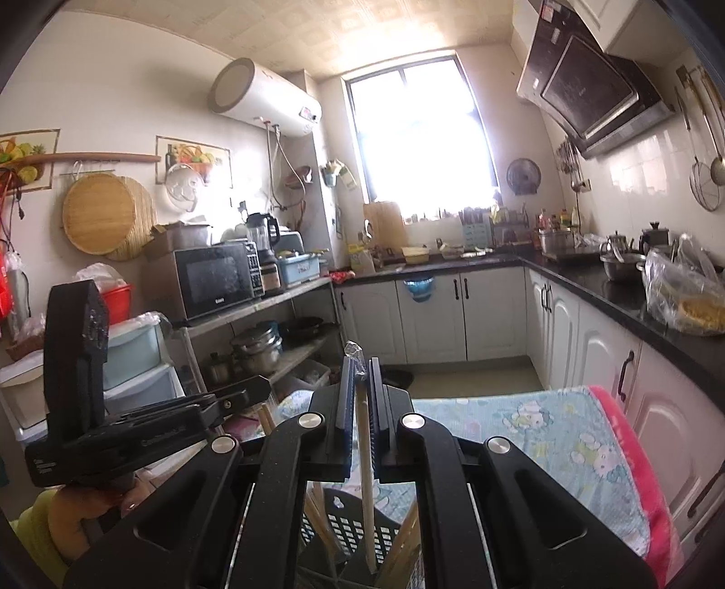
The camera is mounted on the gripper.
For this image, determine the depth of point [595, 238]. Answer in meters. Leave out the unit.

1.154

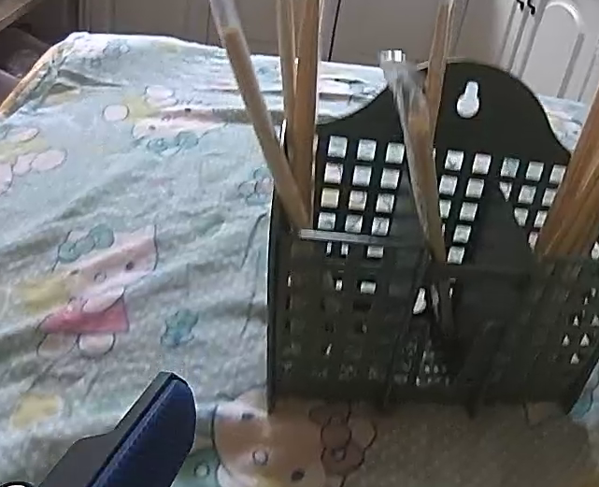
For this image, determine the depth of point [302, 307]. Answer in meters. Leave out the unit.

0.248

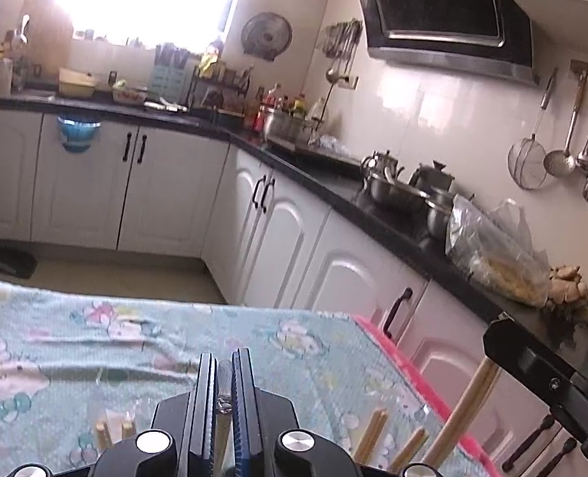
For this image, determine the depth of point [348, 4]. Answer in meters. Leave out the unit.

1.996

